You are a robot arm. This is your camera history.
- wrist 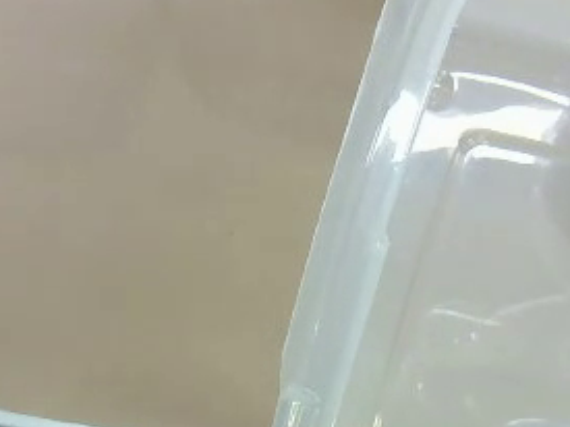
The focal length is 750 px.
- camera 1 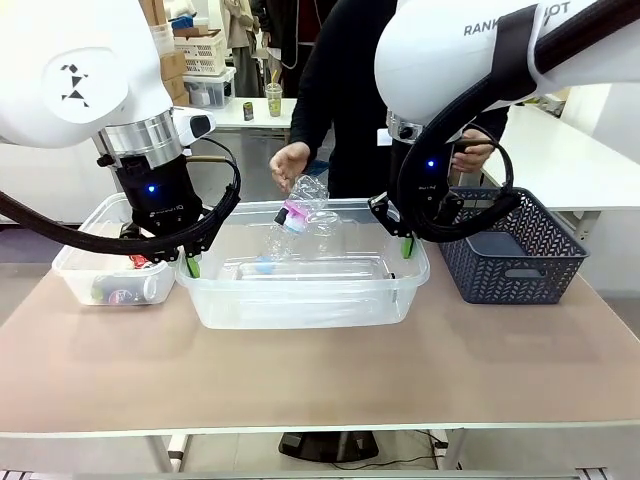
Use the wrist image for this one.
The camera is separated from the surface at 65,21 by 319 millimetres.
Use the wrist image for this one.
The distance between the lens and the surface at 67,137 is 329 millimetres.
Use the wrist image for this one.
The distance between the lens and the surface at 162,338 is 356 millimetres.
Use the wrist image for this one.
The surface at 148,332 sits 354 millimetres from the camera.
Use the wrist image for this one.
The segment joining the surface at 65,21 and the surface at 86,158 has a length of 63 millimetres.
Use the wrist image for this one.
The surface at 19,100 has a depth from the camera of 323 millimetres.
